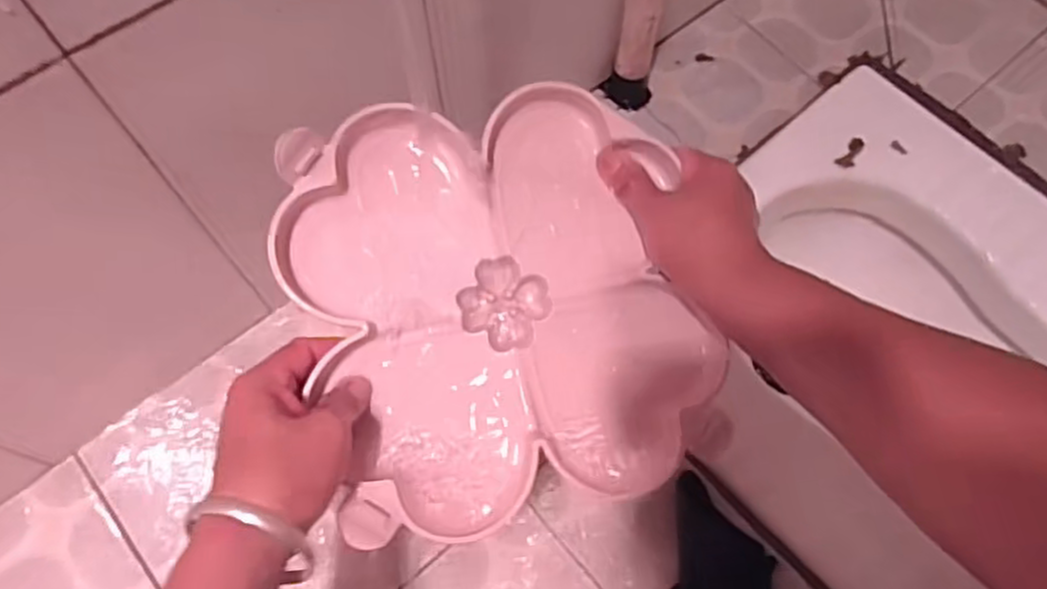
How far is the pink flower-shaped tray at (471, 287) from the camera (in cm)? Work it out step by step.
Endpoints: (371, 105), (486, 536)
Actual size ~ 26.3 cm
Size in the image = sqrt((486 - 371)**2 + (536 - 105)**2) = 446 px
Focal length ~ 720 px
Depth = focal length * actual size / size in the image = 720 * 26.3 / 446 = 42.5 cm
